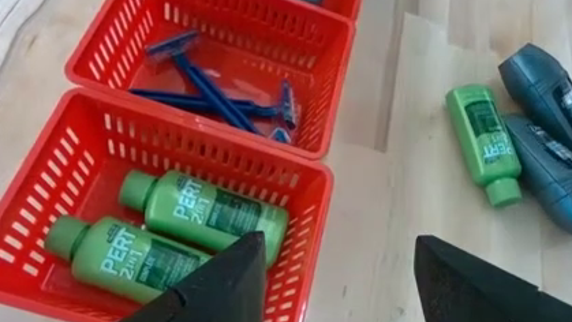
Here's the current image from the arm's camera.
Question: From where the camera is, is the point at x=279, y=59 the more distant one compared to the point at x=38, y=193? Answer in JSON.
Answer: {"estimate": true}

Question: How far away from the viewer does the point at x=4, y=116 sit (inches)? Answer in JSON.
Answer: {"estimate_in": 11.3}

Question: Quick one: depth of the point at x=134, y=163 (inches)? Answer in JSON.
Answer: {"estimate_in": 11.1}

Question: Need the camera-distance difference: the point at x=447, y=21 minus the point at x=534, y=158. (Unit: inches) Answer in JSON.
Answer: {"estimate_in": 3.1}

